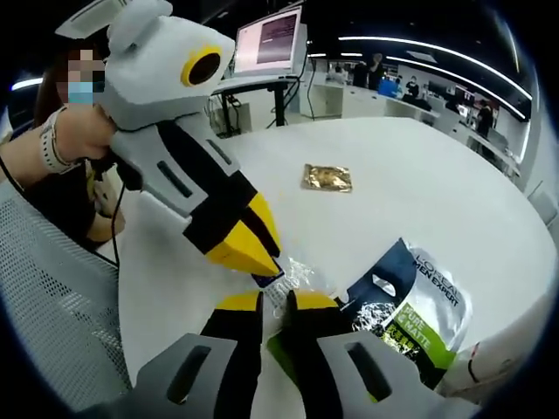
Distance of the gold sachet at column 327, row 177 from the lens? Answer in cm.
24.0cm.
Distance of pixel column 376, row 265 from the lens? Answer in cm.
13.2cm.
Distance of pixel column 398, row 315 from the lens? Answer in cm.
9.6cm.
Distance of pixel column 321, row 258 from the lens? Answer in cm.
14.6cm.
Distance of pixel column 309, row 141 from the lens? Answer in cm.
34.7cm.
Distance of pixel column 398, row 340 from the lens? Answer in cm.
8.1cm.
